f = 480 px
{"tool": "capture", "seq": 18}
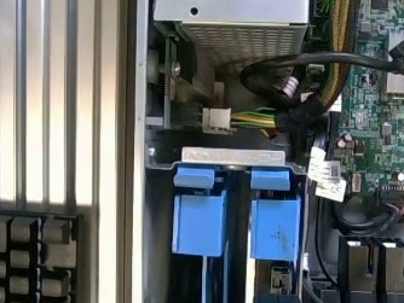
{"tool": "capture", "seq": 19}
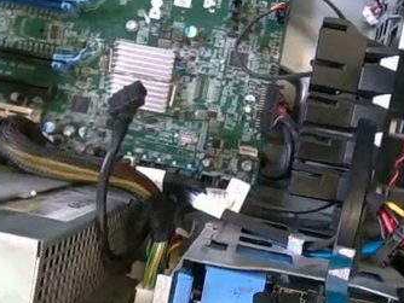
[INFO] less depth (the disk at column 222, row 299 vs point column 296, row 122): disk at column 222, row 299
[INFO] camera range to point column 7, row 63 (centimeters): 36.2
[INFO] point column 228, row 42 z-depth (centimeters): 34.4
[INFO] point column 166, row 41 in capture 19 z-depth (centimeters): 34.9
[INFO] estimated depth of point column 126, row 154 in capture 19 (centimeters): 35.5
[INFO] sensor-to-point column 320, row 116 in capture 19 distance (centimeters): 26.1
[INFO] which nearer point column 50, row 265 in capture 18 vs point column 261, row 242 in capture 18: point column 261, row 242 in capture 18
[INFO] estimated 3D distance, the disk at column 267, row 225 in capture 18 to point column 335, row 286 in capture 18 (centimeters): 11.2
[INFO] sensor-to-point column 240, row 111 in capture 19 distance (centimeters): 34.3
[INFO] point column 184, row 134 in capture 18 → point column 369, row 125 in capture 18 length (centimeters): 15.8
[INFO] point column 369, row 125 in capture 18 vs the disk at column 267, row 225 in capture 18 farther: point column 369, row 125 in capture 18
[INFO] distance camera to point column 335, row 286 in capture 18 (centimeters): 28.5
